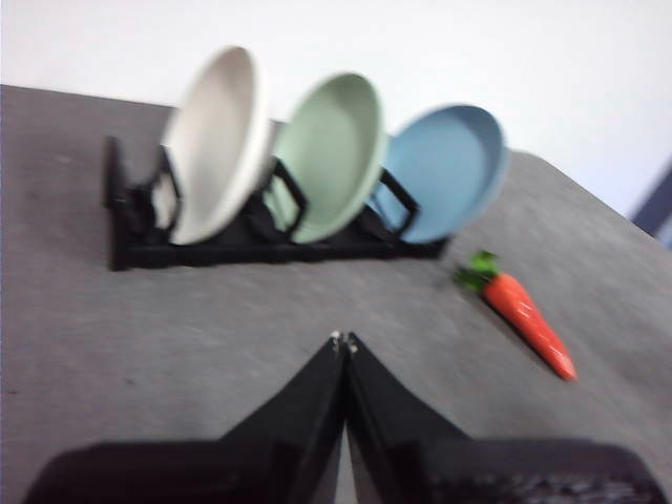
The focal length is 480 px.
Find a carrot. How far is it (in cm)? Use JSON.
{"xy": [500, 289], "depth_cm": 57.9}
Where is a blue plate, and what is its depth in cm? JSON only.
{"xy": [448, 158], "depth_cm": 63.1}
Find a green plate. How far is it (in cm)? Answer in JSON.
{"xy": [330, 146], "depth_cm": 58.0}
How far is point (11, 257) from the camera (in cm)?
42.1
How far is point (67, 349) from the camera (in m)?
0.367
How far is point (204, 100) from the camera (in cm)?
51.2
